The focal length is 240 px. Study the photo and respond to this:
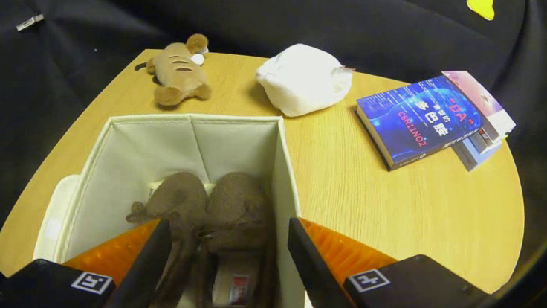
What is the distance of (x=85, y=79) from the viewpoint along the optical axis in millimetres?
685

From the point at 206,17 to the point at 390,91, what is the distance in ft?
1.757

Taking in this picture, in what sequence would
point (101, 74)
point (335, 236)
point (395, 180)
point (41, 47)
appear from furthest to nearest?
point (101, 74) > point (41, 47) > point (395, 180) > point (335, 236)

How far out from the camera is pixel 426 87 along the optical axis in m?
0.468

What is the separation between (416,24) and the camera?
527mm

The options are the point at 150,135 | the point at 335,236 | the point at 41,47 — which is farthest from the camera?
the point at 41,47

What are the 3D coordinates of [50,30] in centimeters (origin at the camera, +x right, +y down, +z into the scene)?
(-75.1, -47.0, 45.9)

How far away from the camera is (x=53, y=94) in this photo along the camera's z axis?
585 mm

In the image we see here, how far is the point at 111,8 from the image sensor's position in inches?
20.21

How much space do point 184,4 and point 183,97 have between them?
353 mm

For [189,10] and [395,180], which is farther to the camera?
[189,10]

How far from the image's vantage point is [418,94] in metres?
0.461

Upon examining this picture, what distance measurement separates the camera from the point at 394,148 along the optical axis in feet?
1.320

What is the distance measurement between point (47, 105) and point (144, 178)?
71.0 centimetres

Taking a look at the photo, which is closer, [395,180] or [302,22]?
[395,180]

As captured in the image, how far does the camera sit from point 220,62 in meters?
0.596

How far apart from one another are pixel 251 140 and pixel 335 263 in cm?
18.6

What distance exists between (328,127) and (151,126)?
33.9 cm

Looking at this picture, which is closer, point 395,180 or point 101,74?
point 395,180

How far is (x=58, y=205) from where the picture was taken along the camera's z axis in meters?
0.286

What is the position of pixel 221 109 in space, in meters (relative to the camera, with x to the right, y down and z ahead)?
(-0.104, -0.103, 0.482)

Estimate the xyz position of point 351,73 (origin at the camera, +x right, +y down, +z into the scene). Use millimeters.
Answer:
(150, -166, 417)

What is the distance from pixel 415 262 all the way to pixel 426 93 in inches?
20.09
